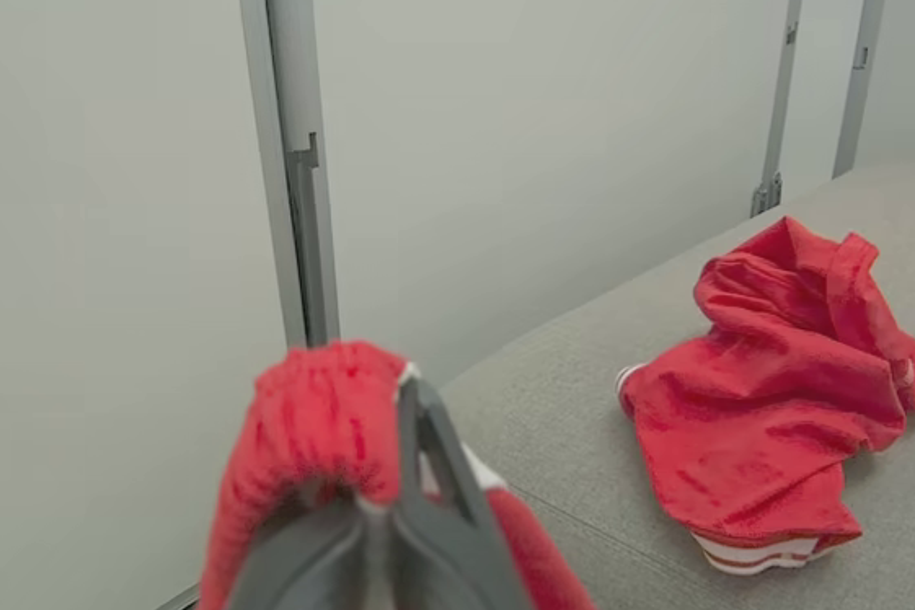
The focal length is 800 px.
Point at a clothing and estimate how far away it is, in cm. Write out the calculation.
Pixel: (778, 395)
Opposite edges: (653, 488), (895, 322)
Size in the image = √((895 − 653)² + (488 − 322)²) = 293 px
Physical size ≈ 16.8 cm
Depth = focal length × physical size ÷ size in the image = 800 × 16.8 ÷ 293 = 45.9 cm
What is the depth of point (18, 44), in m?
0.562
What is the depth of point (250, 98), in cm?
70.9
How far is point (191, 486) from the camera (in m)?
0.786
